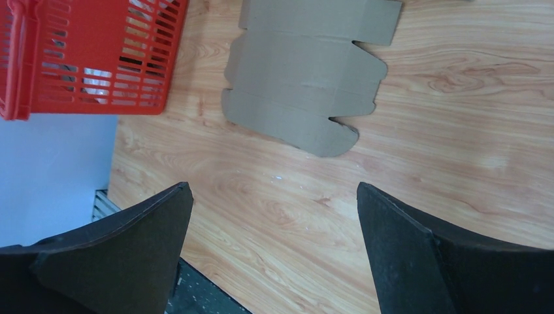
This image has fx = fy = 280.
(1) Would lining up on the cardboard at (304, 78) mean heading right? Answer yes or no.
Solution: Yes.
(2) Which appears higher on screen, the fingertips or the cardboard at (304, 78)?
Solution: The cardboard at (304, 78).
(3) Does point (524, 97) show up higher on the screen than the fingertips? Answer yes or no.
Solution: Yes.
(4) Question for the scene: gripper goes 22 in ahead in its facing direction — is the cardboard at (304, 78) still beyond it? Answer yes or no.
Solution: No.
